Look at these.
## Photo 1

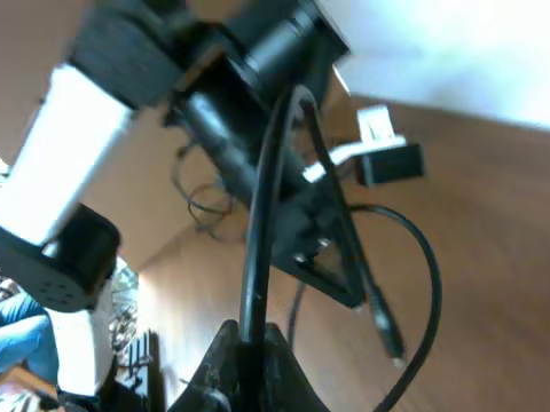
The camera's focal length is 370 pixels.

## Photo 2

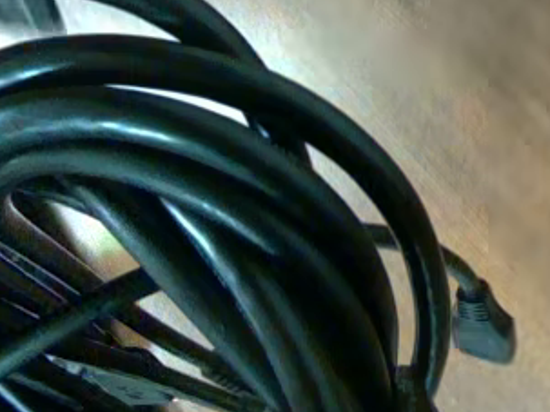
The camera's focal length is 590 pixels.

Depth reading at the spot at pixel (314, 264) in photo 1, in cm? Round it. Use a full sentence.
The depth of the spot at pixel (314, 264) in photo 1 is 28 centimetres.

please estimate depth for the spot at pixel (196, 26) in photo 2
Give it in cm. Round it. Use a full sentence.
The spot at pixel (196, 26) in photo 2 appears at a camera distance of 9 centimetres.

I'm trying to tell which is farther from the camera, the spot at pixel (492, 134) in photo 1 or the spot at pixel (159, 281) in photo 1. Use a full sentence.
Measured from the camera, the farther of the spot at pixel (492, 134) in photo 1 and the spot at pixel (159, 281) in photo 1 is the spot at pixel (159, 281) in photo 1.

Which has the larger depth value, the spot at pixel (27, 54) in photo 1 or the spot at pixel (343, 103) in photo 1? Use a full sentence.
Of the spot at pixel (27, 54) in photo 1 and the spot at pixel (343, 103) in photo 1, the camera is farther from the spot at pixel (343, 103) in photo 1.

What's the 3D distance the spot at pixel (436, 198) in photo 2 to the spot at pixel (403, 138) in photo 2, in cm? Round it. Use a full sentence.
A string stretched from the spot at pixel (436, 198) in photo 2 to the spot at pixel (403, 138) in photo 2 would measure 4 centimetres.

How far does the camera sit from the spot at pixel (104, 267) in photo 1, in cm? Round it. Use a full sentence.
From where the picture was taken, the spot at pixel (104, 267) in photo 1 is about 38 centimetres away.

